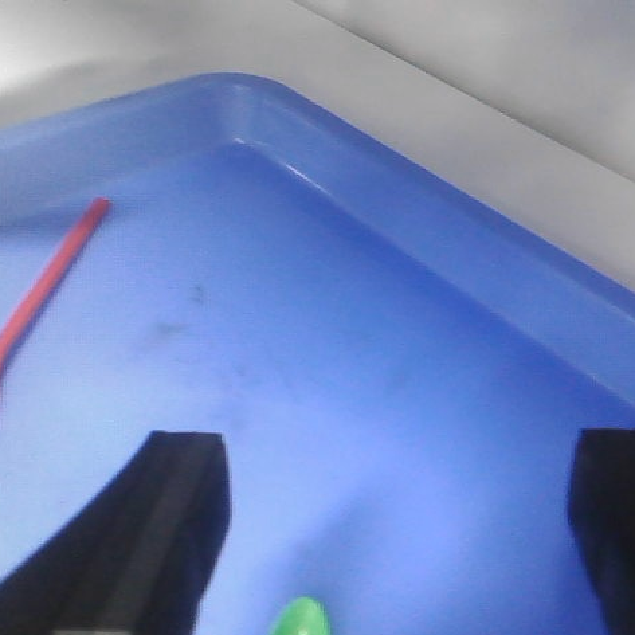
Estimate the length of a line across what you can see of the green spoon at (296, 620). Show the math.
Real size: about 1.3 cm
Endpoints: (277, 620), (328, 620)
Size in the image = 328 - 277 = 51 px
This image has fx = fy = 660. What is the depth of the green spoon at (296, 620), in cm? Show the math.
Depth = focal length * real size / size in the image = 660 * 1.3 / 51 = 16.8 cm
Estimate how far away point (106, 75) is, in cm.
39.6
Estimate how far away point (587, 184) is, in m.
0.373
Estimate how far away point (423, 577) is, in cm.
19.4
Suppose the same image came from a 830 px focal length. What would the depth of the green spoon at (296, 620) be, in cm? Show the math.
Depth = focal length * real size / size in the image = 830 * 1.3 / 51 = 21.2 cm
